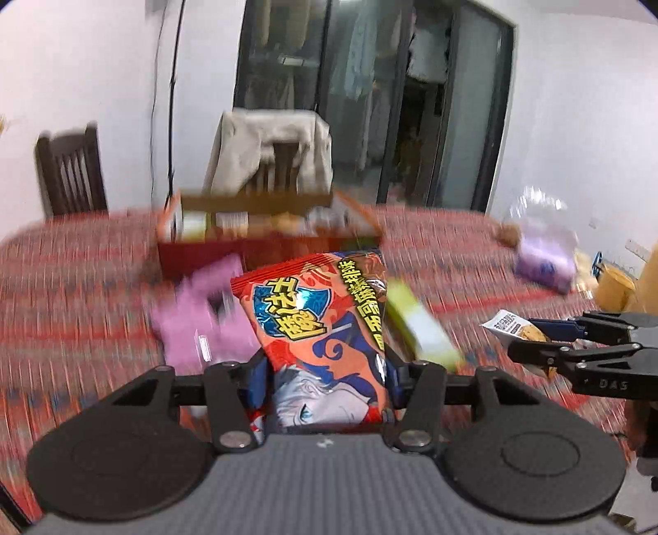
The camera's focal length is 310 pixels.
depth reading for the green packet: 0.325m
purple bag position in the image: (543, 259)
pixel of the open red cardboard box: (267, 251)
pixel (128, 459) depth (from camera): 0.044m
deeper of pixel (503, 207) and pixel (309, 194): pixel (503, 207)
